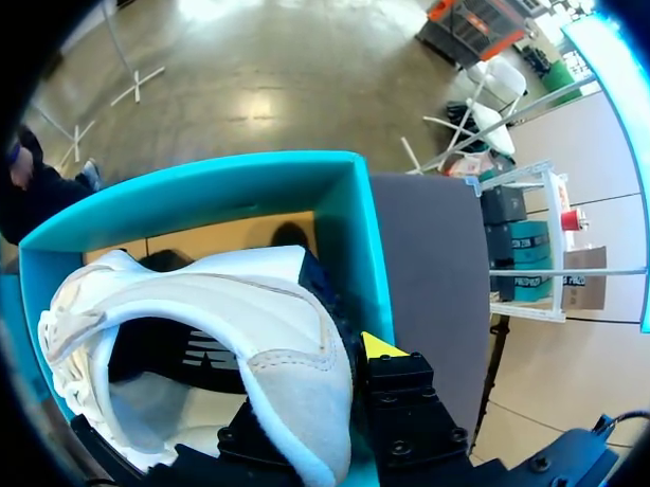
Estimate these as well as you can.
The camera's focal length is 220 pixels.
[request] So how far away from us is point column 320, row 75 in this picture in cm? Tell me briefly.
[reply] About 118.0cm from the camera.
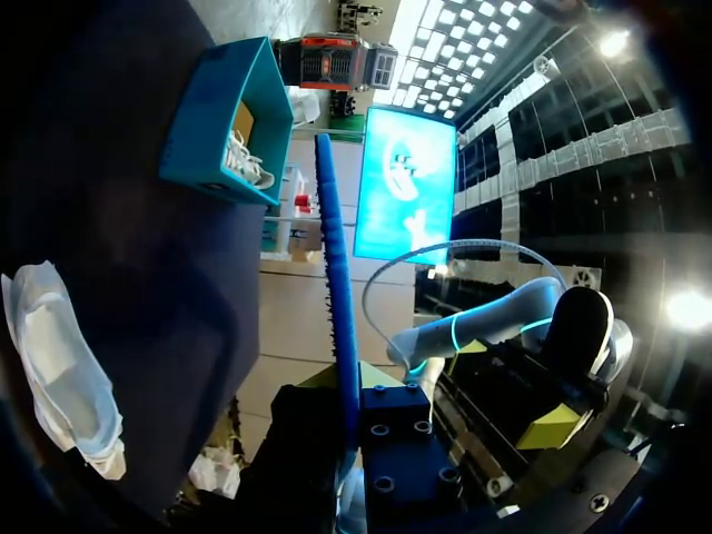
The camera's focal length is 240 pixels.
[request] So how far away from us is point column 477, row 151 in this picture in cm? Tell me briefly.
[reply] About 525.0cm from the camera.
